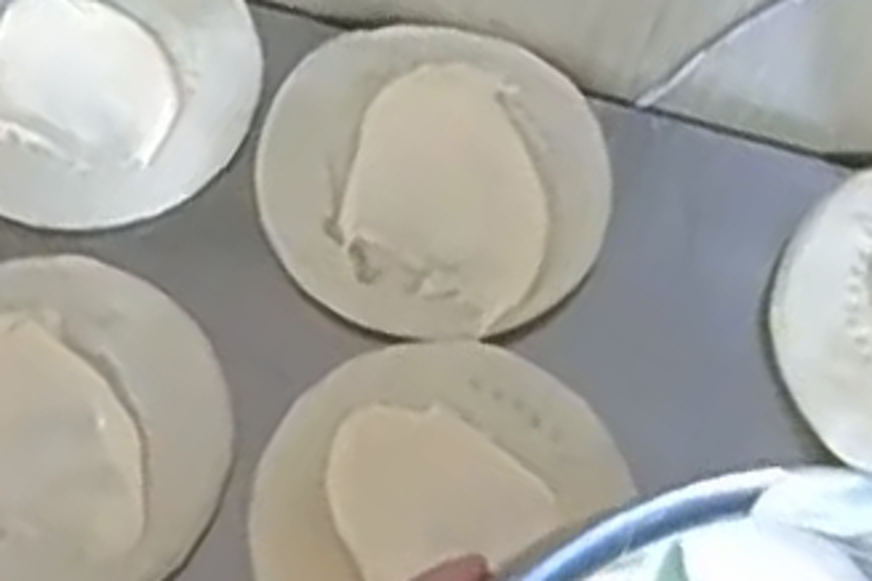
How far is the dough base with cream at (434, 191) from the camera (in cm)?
72.0
